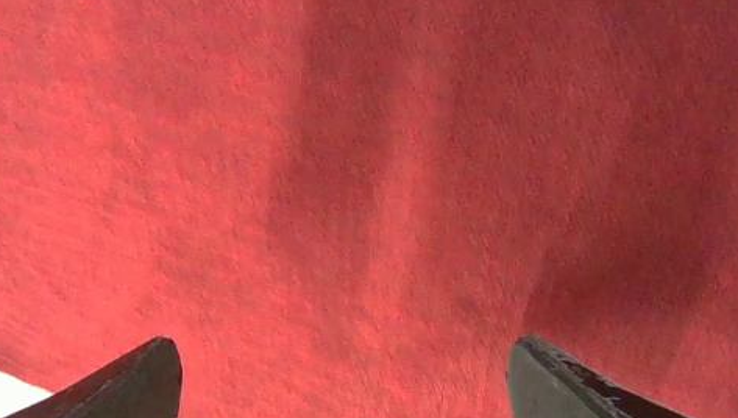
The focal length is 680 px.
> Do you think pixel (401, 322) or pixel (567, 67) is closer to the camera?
pixel (567, 67)
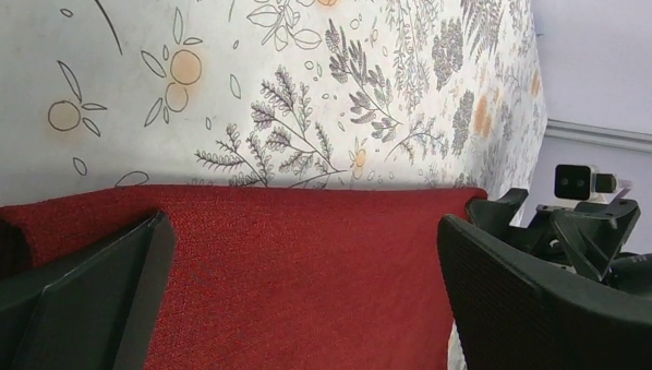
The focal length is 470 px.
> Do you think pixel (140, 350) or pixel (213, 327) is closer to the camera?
pixel (140, 350)
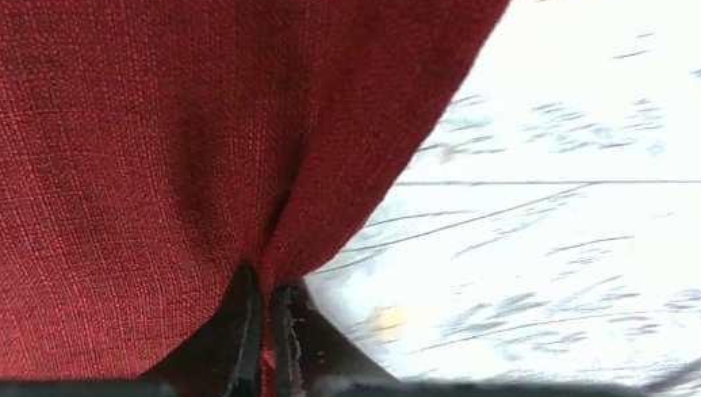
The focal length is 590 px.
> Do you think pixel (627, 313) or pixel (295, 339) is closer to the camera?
pixel (295, 339)
